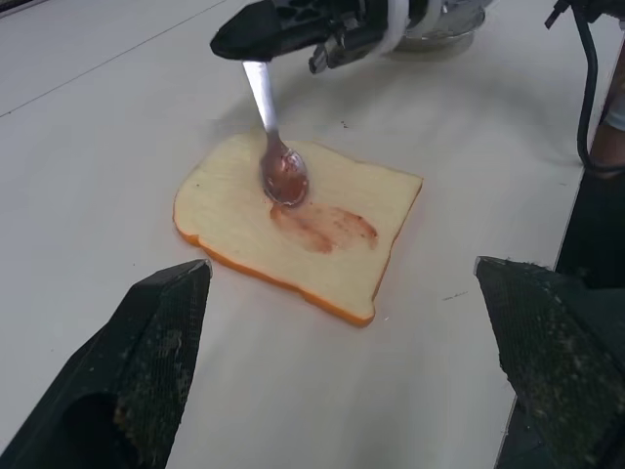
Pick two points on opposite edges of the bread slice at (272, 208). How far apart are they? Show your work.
Actual size ≈ 13.2 cm
Edges: (188, 178), (390, 251)
Size in pixels = √((390 − 188)² + (251 − 178)²) = 215 px
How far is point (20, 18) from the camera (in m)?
0.39
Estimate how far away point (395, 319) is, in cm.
19.7
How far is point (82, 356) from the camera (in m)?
0.06
